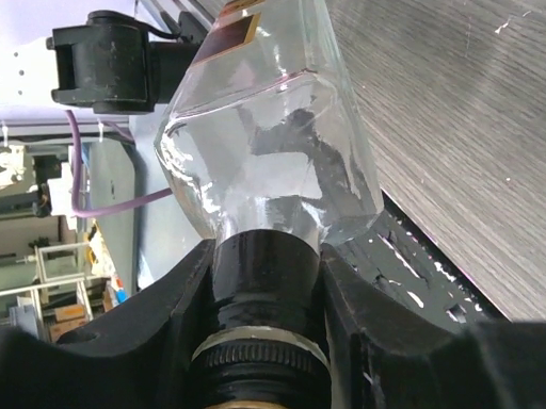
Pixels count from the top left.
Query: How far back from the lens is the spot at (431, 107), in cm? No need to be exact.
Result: I'd estimate 26 cm.
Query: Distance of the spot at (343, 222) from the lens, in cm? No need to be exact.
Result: The camera is 14 cm from the spot at (343, 222).
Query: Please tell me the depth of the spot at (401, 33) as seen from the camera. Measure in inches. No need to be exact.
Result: About 11 in from the camera.
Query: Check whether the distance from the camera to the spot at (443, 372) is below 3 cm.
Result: no
